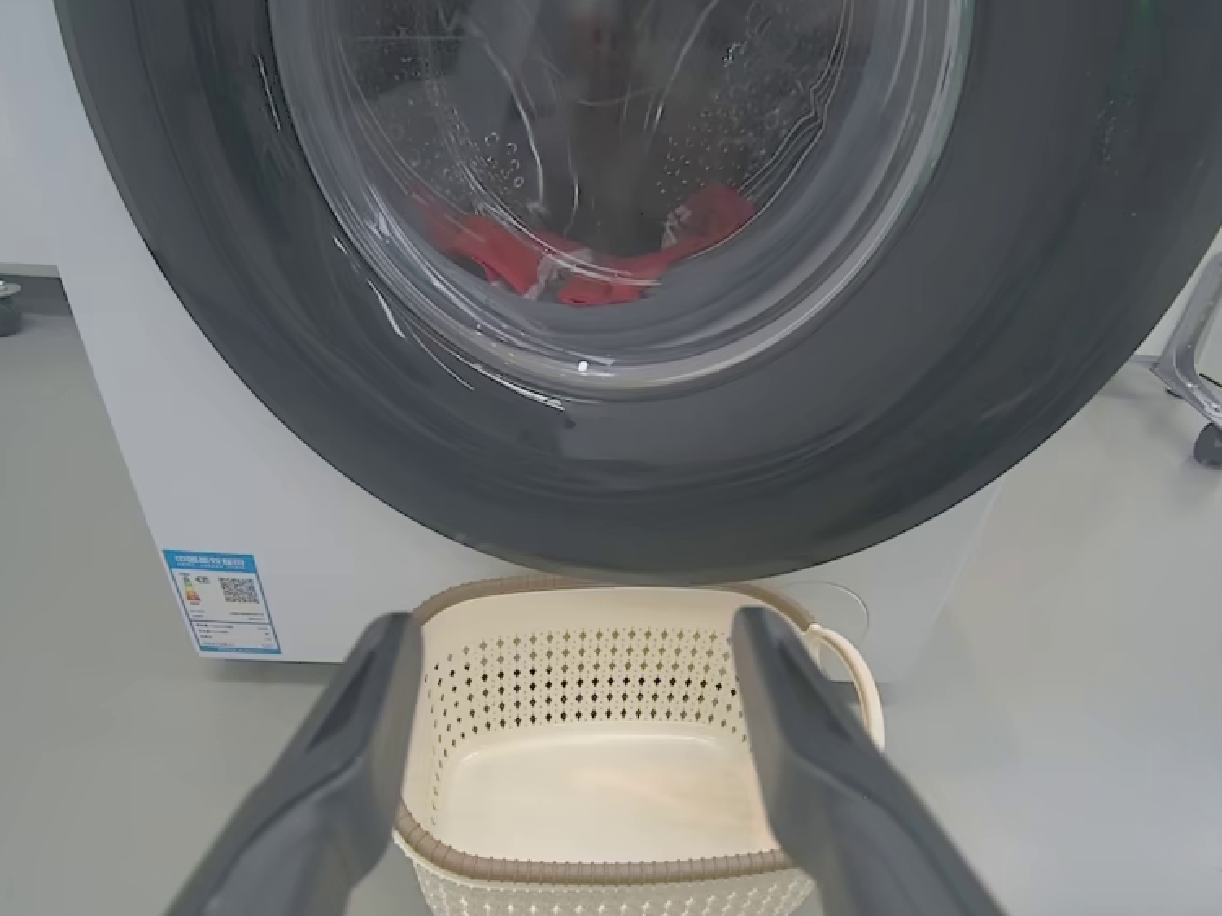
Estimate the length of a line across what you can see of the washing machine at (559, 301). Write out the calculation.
True span ≈ 47.2 cm
Endpoints: (70, 301), (1169, 301)
Span in pixels = 1169 − 70 = 1099 px
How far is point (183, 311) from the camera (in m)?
0.372
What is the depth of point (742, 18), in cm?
34.8
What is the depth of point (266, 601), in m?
0.505
